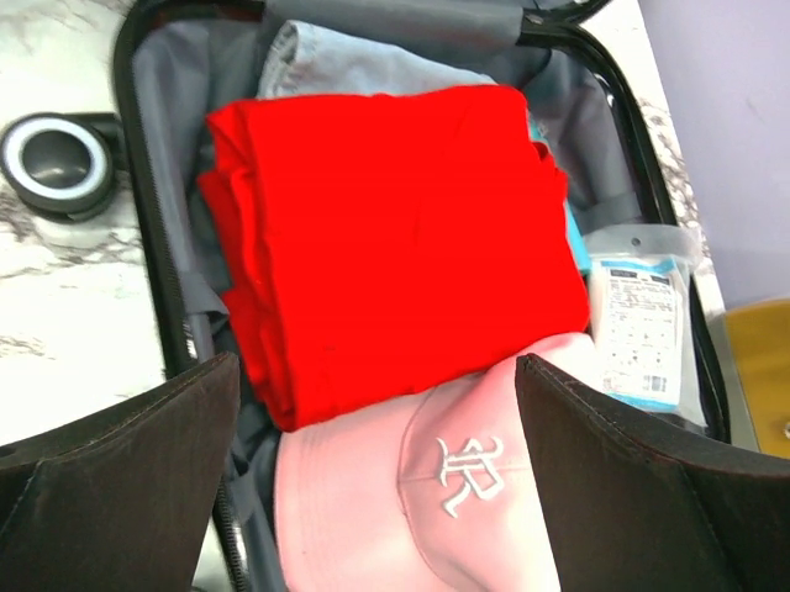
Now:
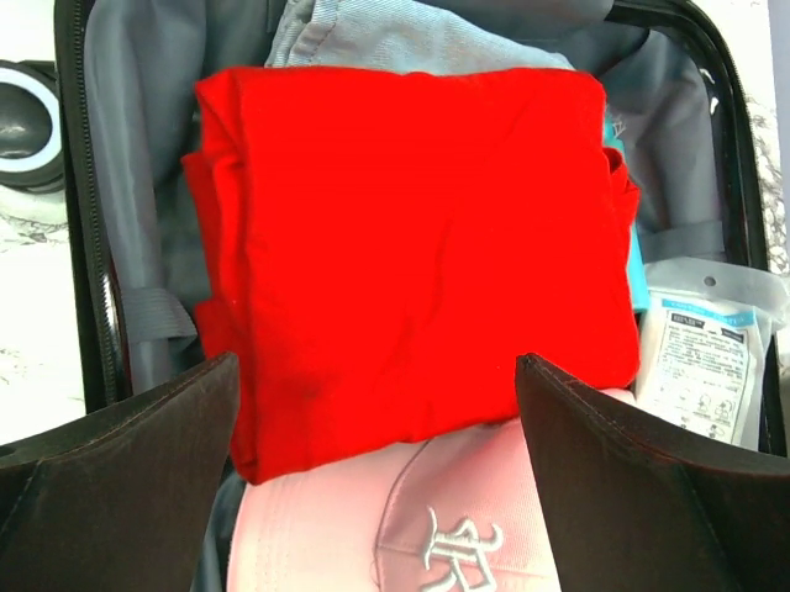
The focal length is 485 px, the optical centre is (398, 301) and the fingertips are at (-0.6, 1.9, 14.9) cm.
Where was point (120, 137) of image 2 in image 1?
[161, 156]
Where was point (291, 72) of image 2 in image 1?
[283, 100]
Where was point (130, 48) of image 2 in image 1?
[160, 91]
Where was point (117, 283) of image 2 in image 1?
[174, 266]
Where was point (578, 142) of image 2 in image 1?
[511, 138]
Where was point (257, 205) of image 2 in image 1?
[269, 203]
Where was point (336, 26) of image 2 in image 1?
[313, 63]
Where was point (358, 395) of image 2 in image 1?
[368, 350]
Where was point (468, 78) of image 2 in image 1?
[418, 96]
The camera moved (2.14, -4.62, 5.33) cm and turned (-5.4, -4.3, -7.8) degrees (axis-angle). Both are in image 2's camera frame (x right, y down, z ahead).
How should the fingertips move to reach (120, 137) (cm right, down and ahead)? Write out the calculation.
Same point in image 1: (161, 156)
Lens distortion: small
Without the rotation = (161, 156) rotated by (5.4, 4.3, 7.8) degrees = (222, 81)
Shift in x = 222 - 120 = 102 px
Pixels from centre = 222 - 398 = -176 px
Depth = (focal length * move right - pixels from centre * move ahead) / shift = (485 * 2.14 - (-176) * 5.33) / 102 = (1037.9 - (-938.08)) / 102 = 1975.98 / 102 = 19.4 cm
Right of the camera: about -11.3 cm
Down from the camera: about -6.7 cm
Offset = (right, down, depth) - fingertips = (-11.3, -6.7, 19.4) - (-0.6, 1.9, 14.9) = (-10.7, -8.6, 4.5) cm
Between the fingers? no
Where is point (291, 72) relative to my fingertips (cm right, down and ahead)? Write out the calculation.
Same point in image 1: (283, 100)
Lens distortion: small
Without the rotation = (283, 100) rotated by (5.4, 4.3, 7.8) degrees = (349, 35)
Shift in x = 349 - 291 = 58 px
Pixels from centre = 349 - 398 = -49 px
Depth = (focal length * move right - pixels from centre * move ahead) / shift = (485 * 2.14 - (-49) * 5.33) / 58 = (1037.9 - (-261.17)) / 58 = 1299.07 / 58 = 22.4 cm
Right of the camera = (x - centre x) * depth / focal length = (291 - 398) * 22.4 / 485 = -4.9 cm
Down from the camera = (y - centre y) * depth / focal length = (72 - 301) * 22.4 / 485 = -10.6 cm
Offset = (right, down, depth) - fingertips = (-4.9, -10.6, 22.4) - (-0.6, 1.9, 14.9) = (-4.3, -12.5, 7.5) cm
Between the fingers? no
